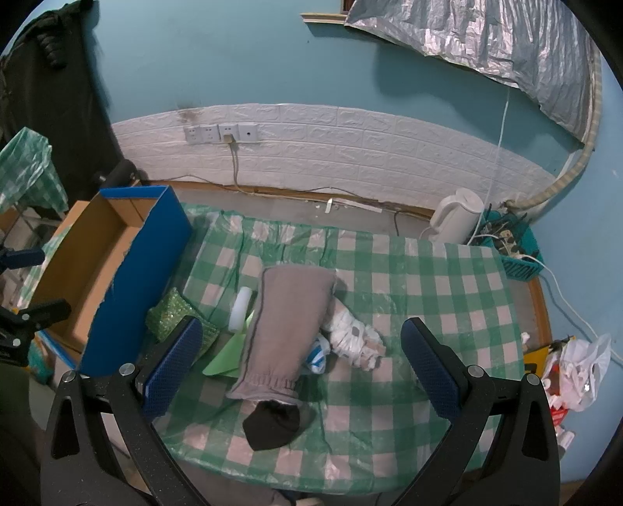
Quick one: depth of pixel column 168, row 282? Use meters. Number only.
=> 0.357
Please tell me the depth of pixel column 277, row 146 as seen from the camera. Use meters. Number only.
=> 0.843
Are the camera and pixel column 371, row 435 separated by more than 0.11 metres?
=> yes
